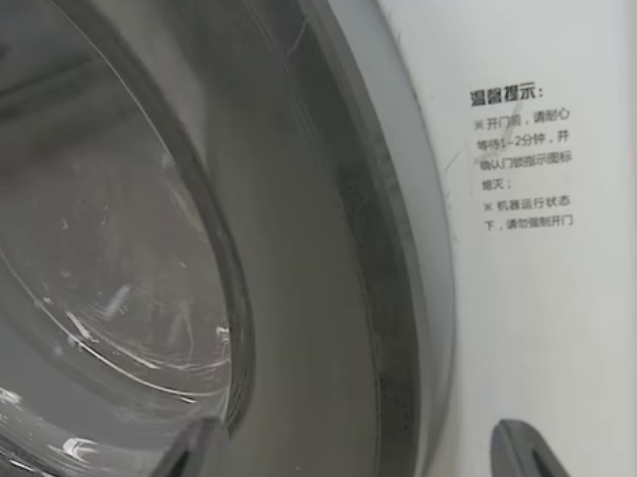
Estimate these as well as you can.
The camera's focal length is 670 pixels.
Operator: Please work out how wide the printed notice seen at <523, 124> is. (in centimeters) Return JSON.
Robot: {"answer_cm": 3.3}
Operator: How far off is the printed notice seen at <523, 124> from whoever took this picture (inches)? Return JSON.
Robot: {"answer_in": 8.7}
